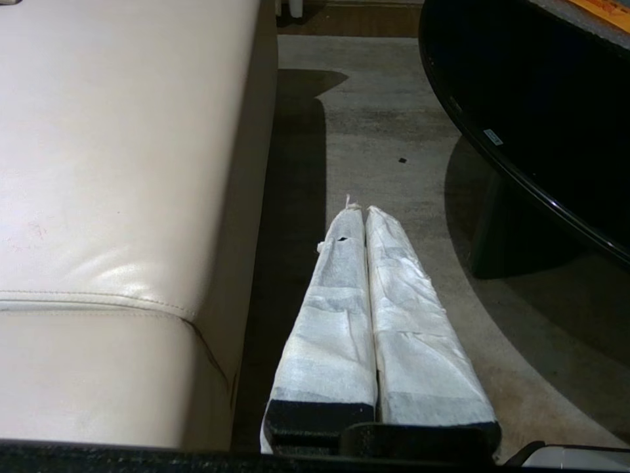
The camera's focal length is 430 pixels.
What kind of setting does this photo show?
It shows an indoor living area with a rug on the floor.
Kindly provide the distance between the spot at (330, 111) and the beige sofa near (65, 163). Report lengths in mm. Roughly is fine.
863 mm.
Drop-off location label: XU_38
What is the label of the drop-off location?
The drop-off location label is XU_38.
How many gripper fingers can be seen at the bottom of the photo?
There are two gripper fingers.
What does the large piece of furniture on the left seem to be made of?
Leather or imitation leather
